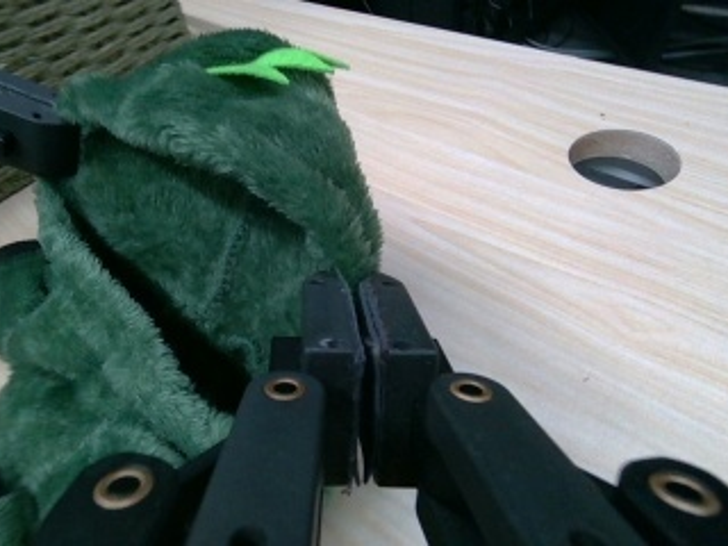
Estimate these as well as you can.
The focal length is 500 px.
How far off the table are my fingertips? 3.4 inches
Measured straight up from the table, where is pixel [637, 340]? 0.0 inches
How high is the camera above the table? 7.0 inches
